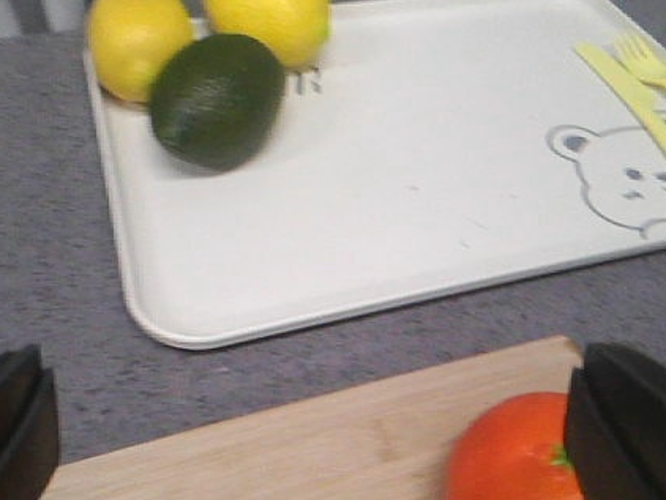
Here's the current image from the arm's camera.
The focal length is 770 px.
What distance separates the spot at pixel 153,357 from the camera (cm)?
33.8 centimeters

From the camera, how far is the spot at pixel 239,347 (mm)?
346 millimeters

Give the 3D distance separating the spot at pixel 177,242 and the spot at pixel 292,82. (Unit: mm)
155 millimeters

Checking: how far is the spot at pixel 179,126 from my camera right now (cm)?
38.6 centimeters

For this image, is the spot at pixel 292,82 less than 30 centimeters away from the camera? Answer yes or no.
No

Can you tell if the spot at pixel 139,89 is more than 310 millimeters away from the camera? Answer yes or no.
Yes

